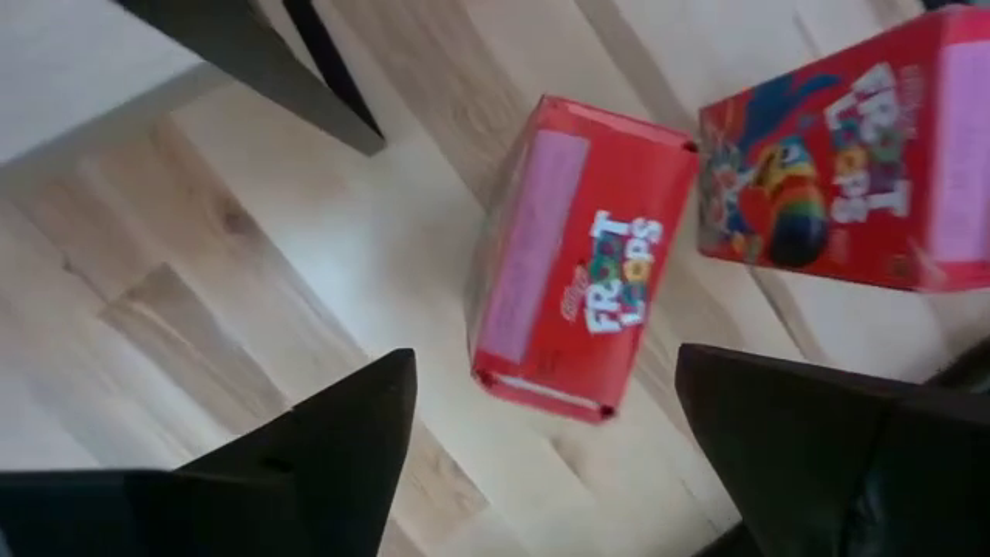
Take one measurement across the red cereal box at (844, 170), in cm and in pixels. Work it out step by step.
True size ≈ 7.4 cm
Edges: (844, 50), (844, 279)
Apparent size = 279 - 50 = 229 px
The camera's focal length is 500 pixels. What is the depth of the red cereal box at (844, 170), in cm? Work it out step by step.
Depth = focal length * true size / apparent size = 500 * 7.4 / 229 = 16.2 cm
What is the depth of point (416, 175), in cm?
24.0
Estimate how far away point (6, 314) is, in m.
0.228
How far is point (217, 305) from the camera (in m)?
0.238
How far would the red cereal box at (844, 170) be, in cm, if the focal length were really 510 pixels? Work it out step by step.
Depth = focal length * true size / apparent size = 510 * 7.4 / 229 = 16.5 cm
